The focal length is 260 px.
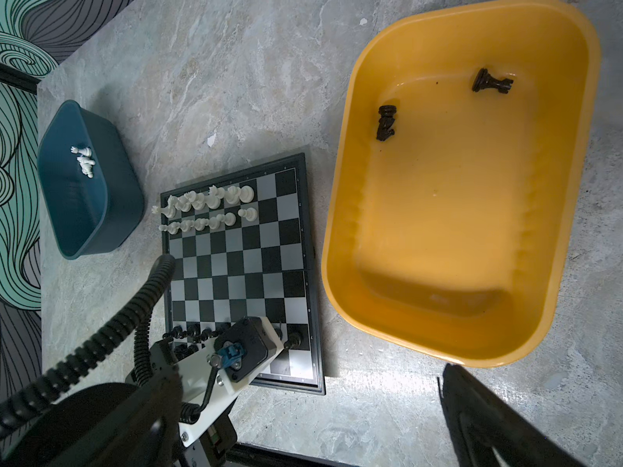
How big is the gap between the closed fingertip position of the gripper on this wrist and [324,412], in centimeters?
25.0

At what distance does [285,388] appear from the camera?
0.299m

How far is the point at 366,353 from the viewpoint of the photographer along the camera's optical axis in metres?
0.283

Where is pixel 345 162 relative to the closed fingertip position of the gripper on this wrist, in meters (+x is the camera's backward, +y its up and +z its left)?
(-0.145, 0.110, -0.033)

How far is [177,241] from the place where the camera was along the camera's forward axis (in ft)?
1.259

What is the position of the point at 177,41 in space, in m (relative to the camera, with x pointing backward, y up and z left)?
(-0.431, 0.298, 0.222)

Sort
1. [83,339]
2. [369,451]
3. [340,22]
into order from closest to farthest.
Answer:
1. [369,451]
2. [340,22]
3. [83,339]

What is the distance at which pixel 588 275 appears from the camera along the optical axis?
0.687 feet

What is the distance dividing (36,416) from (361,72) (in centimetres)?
27.7

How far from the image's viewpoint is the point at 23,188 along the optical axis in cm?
64.6

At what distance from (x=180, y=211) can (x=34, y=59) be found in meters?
0.629

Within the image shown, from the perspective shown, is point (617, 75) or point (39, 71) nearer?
point (617, 75)

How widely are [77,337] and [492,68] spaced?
30.58 inches

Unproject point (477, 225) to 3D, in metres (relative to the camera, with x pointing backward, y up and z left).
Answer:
(-0.240, 0.007, -0.151)

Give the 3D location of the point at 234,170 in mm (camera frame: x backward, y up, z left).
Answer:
(-369, 84, 108)

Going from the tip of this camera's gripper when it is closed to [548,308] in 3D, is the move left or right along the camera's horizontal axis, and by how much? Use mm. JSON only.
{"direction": "right", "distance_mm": 153}

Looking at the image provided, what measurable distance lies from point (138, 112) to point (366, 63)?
1.433 feet

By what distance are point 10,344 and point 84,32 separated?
0.665 meters

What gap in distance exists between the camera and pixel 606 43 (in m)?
0.210

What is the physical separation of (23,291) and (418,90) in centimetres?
90.6

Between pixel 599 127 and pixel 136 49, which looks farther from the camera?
pixel 136 49

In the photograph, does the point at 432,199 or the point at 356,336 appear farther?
the point at 356,336

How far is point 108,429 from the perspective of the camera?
0.065m

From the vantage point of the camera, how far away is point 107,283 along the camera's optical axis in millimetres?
492

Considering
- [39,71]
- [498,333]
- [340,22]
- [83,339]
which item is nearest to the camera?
[498,333]

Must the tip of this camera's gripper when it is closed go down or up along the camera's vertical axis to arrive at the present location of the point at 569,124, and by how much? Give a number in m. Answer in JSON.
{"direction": "up", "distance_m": 0.119}

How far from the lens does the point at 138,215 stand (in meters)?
0.442
